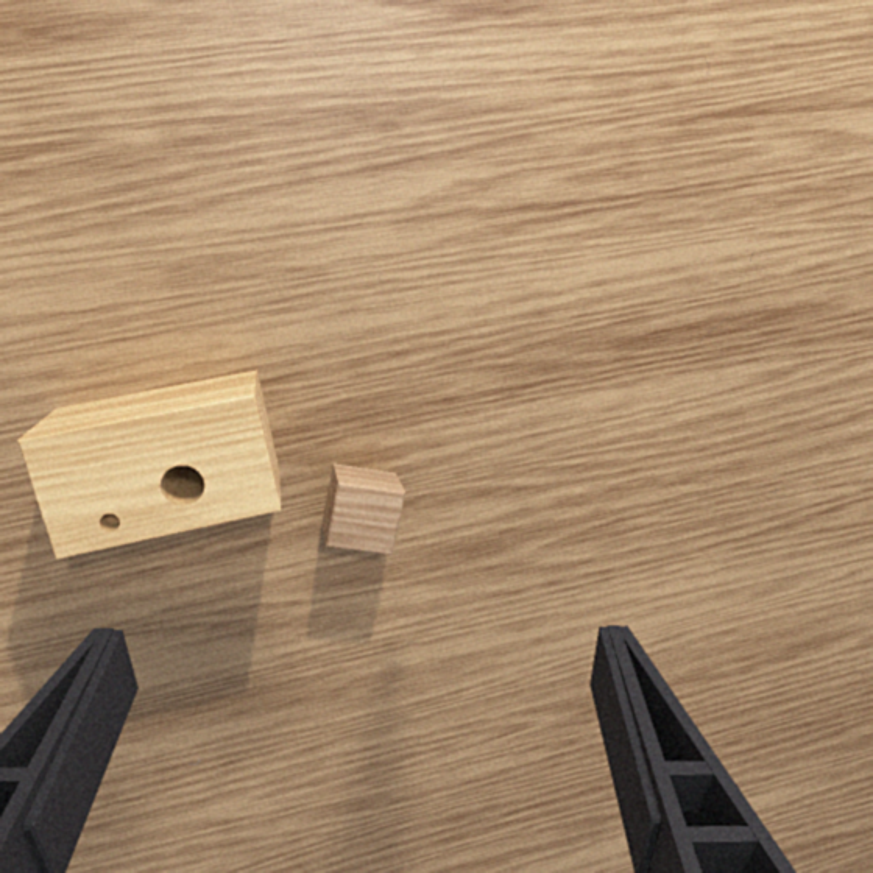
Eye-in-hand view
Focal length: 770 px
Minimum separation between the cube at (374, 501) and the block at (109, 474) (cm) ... 2.0 cm
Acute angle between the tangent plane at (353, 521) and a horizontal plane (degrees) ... 0°
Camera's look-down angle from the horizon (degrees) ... 71°
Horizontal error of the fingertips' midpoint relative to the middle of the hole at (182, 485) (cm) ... 4.4 cm
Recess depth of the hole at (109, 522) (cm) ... 0.8 cm
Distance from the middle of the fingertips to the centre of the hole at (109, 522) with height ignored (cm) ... 6.9 cm
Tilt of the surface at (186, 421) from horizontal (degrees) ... 0°
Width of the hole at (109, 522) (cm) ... 0.6 cm
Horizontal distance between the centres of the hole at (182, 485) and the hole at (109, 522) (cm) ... 2.6 cm
